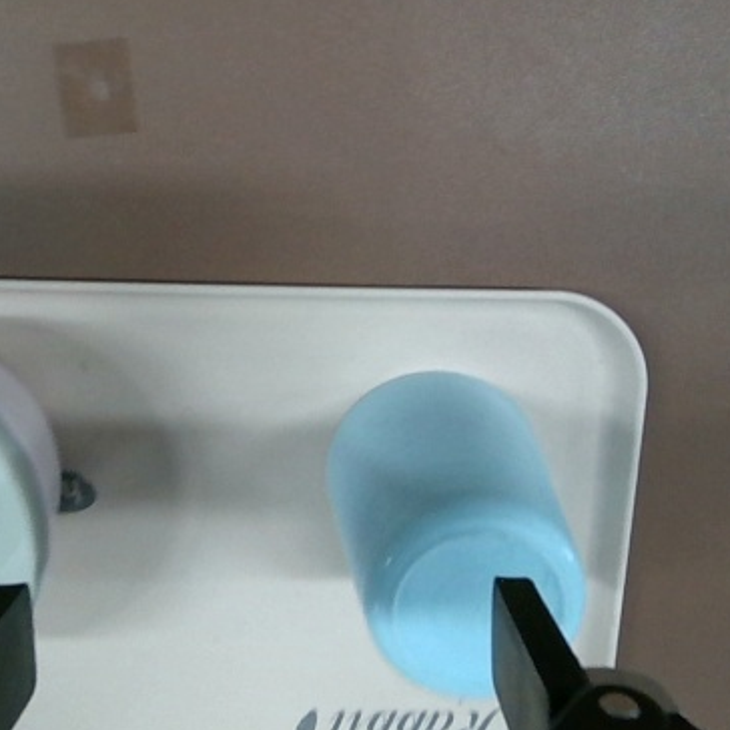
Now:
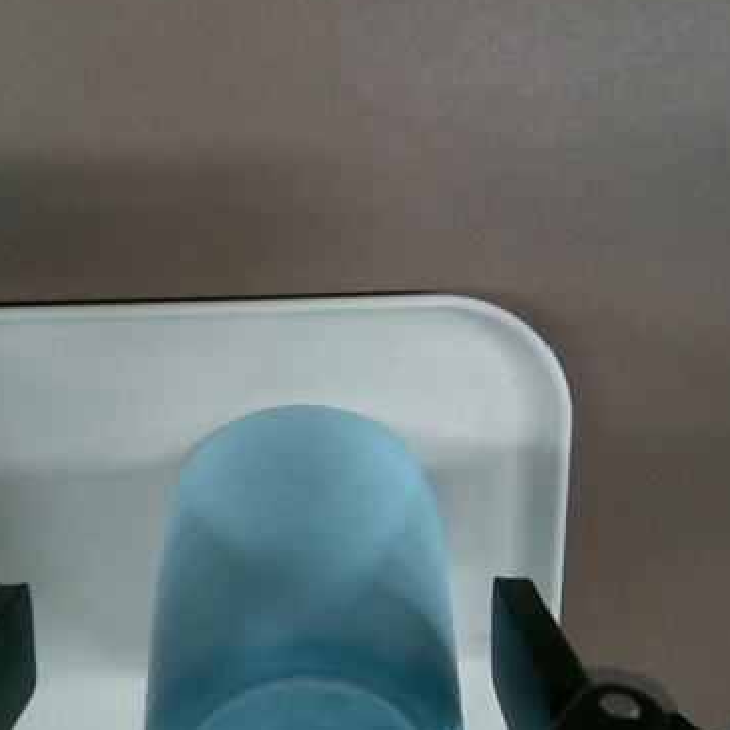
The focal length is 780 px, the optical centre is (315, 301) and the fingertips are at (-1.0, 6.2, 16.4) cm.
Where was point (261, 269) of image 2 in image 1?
[416, 266]
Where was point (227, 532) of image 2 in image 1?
[396, 455]
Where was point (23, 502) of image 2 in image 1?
[223, 435]
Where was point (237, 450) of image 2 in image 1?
[396, 400]
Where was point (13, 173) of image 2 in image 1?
[236, 187]
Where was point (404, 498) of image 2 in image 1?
[523, 439]
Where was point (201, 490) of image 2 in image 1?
[368, 428]
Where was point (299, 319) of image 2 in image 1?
[443, 305]
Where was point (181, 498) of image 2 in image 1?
[351, 434]
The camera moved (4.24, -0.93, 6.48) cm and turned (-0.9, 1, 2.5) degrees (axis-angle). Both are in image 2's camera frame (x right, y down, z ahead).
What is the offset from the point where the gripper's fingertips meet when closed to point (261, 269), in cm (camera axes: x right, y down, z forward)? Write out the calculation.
Match in image 1: (416, 266)
Lens distortion: small
With the camera's turn undone = (416, 266) rotated by (0.9, -1, -2.5) degrees = (400, 250)
Disparity in x = 400 - 261 = 139 px
Pixels from centre = 400 - 315 = 85 px
Depth = (focal length * move right - pixels from centre * move ahead) / disparity = (780 * 4.24 - 85 * 6.48) / 139 = (3307.2 - 550.8) / 139 = 2756.4 / 139 = 19.8 cm
Right of the camera = (x - centre x) * depth / focal length = (261 - 315) * 19.8 / 780 = -1.4 cm
Down from the camera = (y - centre y) * depth / focal length = (269 - 301) * 19.8 / 780 = -0.8 cm
From the fingertips = (right, down, depth) - fingertips = (-1.4, -0.8, 19.8) - (-1.0, 6.2, 16.4) = (-0.4, -7.0, 3.4) cm
Is that point where the fingertips would close? no
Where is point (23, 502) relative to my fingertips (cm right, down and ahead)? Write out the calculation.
Match in image 1: (223, 435)
Lens distortion: small
With the camera's turn undone = (223, 435) rotated by (0.9, -1, -2.5) degrees = (215, 427)
Disparity in x = 215 - 23 = 192 px
Pixels from centre = 215 - 315 = -100 px
Depth = (focal length * move right - pixels from centre * move ahead) / disparity = (780 * 4.24 - (-100) * 6.48) / 192 = (3307.2 - (-648)) / 192 = 3955.2 / 192 = 20.6 cm
Right of the camera = (x - centre x) * depth / focal length = (23 - 315) * 20.6 / 780 = -7.7 cm
Down from the camera = (y - centre y) * depth / focal length = (502 - 301) * 20.6 / 780 = 5.3 cm
From the fingertips = (right, down, depth) - fingertips = (-7.7, 5.3, 20.6) - (-1.0, 6.2, 16.4) = (-6.7, -0.9, 4.2) cm
Is that point where the fingertips would close? no
